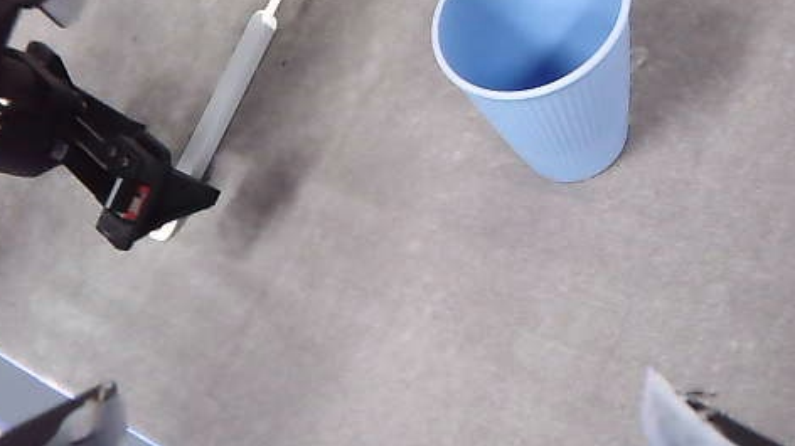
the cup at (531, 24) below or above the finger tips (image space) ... above
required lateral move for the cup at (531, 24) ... right
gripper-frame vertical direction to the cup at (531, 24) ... up
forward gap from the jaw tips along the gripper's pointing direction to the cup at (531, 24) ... 26.3 cm
